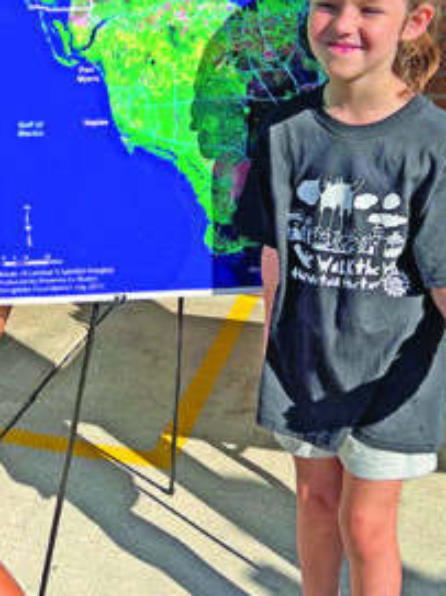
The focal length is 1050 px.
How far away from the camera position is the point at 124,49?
264 cm

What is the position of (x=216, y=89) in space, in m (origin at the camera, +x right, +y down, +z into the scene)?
(-0.02, -0.54, 2.70)

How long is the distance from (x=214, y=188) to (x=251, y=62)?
1.13ft

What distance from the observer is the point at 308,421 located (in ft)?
8.03

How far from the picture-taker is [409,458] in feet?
7.84

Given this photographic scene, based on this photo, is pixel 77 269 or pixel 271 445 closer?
pixel 77 269

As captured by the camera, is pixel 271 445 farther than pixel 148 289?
Yes

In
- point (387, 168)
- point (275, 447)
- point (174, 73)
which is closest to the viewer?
point (387, 168)

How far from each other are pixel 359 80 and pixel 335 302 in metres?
0.49

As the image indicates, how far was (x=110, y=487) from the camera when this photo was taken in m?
3.60

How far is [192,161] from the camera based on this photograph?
9.06 ft

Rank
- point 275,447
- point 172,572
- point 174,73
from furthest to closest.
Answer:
1. point 275,447
2. point 172,572
3. point 174,73

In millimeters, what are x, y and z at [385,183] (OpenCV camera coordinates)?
(346, -246, 2257)

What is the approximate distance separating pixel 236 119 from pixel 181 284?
47 centimetres

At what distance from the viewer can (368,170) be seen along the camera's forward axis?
7.41 feet

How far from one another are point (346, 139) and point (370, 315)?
0.39 metres

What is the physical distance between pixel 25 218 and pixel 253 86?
69 centimetres

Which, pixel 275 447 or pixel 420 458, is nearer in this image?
pixel 420 458

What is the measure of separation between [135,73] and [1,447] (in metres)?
1.72

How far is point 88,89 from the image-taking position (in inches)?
105

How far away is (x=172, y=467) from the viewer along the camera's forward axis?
11.3 ft

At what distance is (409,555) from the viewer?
331cm

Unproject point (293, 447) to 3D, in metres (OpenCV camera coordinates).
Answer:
(0.16, 0.35, 2.48)
